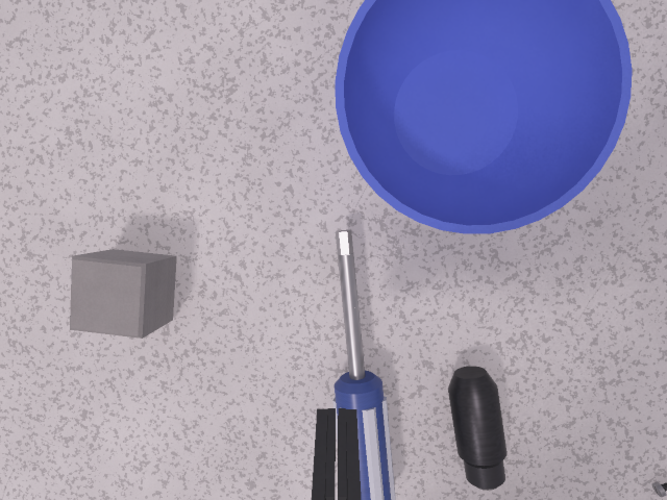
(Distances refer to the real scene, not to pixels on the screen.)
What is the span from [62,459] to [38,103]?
170 mm

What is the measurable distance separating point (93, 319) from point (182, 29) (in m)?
0.128

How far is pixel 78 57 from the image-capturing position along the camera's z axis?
18.8 centimetres

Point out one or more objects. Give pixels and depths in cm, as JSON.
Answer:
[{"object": "cube", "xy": [122, 292], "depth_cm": 16.5}, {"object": "plug", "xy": [478, 426], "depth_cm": 17.2}, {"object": "screwdriver", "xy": [363, 389], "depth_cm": 17.3}, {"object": "bowl", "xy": [482, 105], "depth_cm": 17.5}]

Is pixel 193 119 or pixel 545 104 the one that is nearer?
pixel 545 104

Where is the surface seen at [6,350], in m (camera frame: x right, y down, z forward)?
(-0.158, 0.049, 0.204)

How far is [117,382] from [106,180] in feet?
0.314

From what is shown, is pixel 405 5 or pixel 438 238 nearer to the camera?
pixel 405 5

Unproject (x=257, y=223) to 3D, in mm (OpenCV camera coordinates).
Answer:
(-34, -12, 190)

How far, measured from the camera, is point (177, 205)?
191 millimetres

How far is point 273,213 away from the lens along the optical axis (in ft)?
0.620

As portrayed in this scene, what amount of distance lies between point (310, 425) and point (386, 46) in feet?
0.550

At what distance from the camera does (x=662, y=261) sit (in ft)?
0.592

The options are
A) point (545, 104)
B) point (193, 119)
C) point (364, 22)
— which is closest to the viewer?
point (364, 22)

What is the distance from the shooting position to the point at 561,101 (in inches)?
6.34

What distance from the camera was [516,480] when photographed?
0.637 feet

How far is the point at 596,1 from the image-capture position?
136 millimetres

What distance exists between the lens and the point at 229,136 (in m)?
0.187
